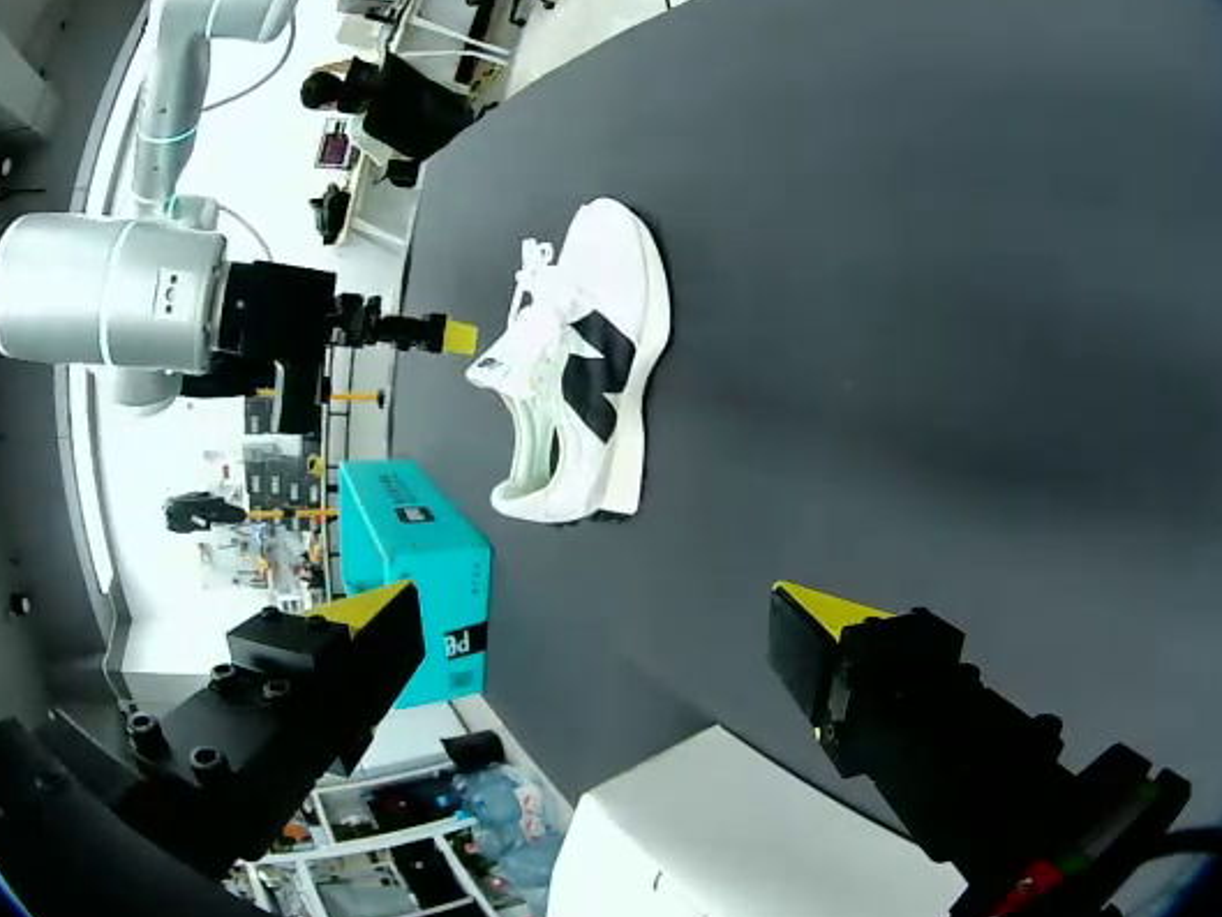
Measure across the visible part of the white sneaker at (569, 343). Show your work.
Actual span ≈ 28.3 cm
Edge pixels: (538, 520), (595, 201)
Apparent span = √((595 - 538)² + (520 - 201)²) = 324 px
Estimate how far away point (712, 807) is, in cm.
24.2
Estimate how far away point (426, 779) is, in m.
2.279
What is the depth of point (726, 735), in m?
0.321
